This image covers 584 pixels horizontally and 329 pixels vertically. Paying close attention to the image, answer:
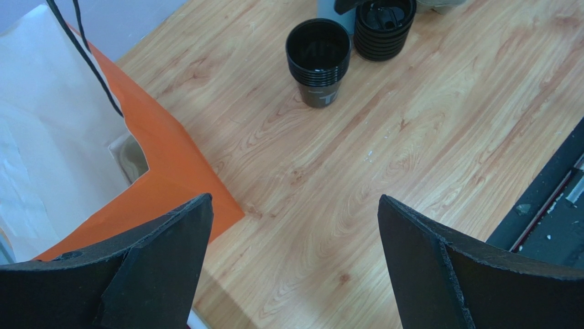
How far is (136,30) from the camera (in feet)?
1.883

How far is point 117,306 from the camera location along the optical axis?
0.232 ft

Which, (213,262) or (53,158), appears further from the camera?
(213,262)

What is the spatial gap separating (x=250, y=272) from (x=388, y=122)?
328 mm

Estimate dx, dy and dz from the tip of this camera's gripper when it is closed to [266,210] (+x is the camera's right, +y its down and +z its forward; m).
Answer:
(-0.046, 0.049, 0.322)

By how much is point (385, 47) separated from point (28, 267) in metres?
0.513

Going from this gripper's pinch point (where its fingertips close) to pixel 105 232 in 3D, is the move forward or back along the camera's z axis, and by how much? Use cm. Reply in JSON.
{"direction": "forward", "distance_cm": 7.5}

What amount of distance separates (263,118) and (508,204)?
1.342 ft

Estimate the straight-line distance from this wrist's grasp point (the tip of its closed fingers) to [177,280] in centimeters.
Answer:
6.4

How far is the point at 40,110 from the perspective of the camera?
0.348m

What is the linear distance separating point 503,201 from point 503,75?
22.0 cm

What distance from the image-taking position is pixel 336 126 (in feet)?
1.648

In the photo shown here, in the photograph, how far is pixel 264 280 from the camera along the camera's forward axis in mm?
441

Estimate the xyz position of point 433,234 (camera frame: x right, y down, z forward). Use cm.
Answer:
(4.3, 2.1, 9.3)

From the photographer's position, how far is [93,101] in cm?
38.8

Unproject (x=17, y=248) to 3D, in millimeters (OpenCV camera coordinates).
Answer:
(-203, 59, 214)

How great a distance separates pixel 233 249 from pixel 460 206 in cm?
35.3

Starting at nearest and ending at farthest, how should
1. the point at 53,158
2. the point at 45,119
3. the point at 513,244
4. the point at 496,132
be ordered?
1. the point at 53,158
2. the point at 45,119
3. the point at 513,244
4. the point at 496,132

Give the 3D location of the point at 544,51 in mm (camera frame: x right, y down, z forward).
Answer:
(432, -201, 509)

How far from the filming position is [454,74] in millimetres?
511

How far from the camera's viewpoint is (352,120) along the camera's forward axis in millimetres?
503

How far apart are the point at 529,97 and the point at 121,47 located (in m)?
0.745

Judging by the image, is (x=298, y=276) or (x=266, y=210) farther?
(x=266, y=210)

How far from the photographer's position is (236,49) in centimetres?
56.5

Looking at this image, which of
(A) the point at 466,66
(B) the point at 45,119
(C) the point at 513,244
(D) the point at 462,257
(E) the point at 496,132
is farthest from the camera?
(A) the point at 466,66

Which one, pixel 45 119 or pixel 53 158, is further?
pixel 45 119

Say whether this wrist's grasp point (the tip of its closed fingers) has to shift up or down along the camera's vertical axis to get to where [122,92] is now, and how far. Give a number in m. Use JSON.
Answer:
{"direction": "up", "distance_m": 0.088}
